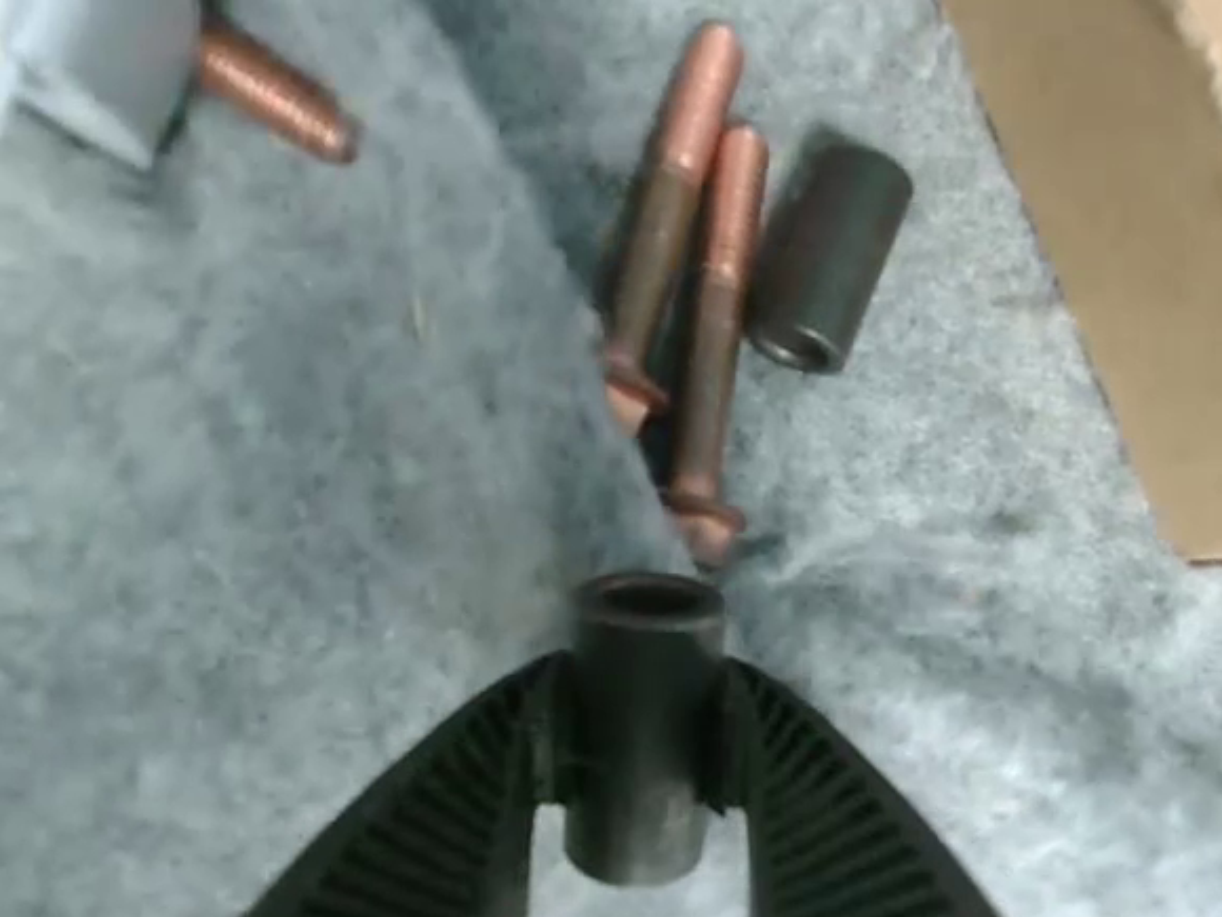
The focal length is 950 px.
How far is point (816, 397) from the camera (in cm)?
16.8
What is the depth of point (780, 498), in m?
0.164
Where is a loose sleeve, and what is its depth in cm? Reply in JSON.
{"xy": [831, 254], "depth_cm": 15.6}
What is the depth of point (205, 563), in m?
0.142
